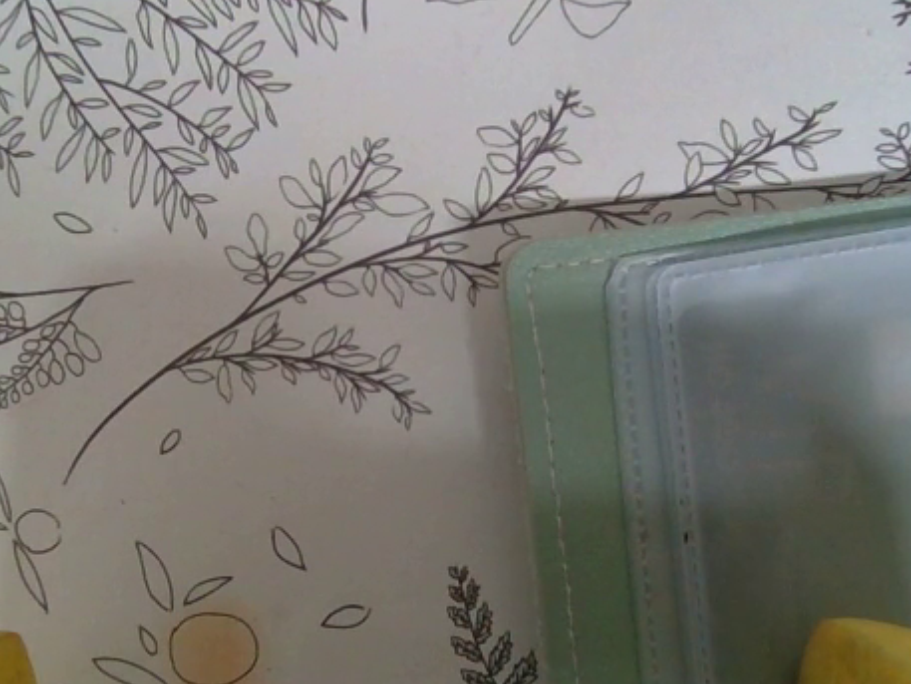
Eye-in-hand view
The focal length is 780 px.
- What about the grey-green folding wallet, within 7 cm of the jaw tips?
- Yes.
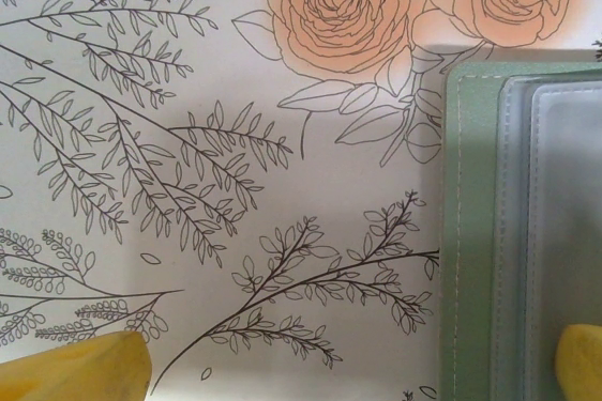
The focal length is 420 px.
- What about the grey-green folding wallet, within 3 cm of the jaw tips?
- No.
